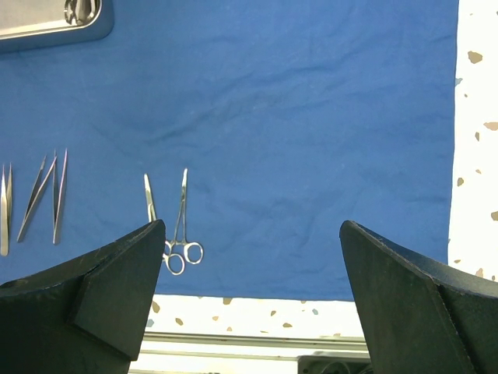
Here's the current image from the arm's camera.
Estimate how far the soft blue cloth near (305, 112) sits to the left or right of the gripper tips. No need to be exact.
Should be 0.07 metres to the right.

Estimate how far the tweezers near (5, 196) sits to the left or right of the gripper tips. No need to be exact.
Should be 0.35 metres to the left.

Please estimate how far the soft blue cloth lies ahead of the gripper tips along its pointing axis. No need to be exact.
Roughly 0.25 metres ahead of the tips.

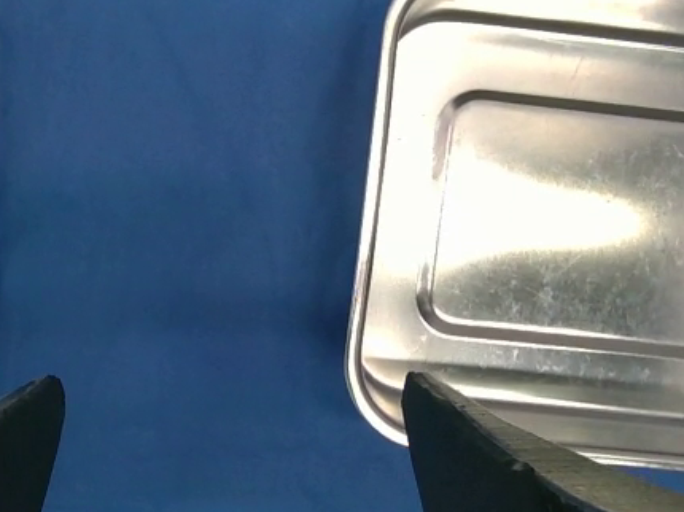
Estimate how far the tray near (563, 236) sits to the left or right of the gripper tips. No need to be exact.
Should be 0.12 metres to the right.

Please estimate how far the tray lies ahead of the gripper tips along its pointing axis. No need to be exact.
Roughly 0.09 metres ahead of the tips.

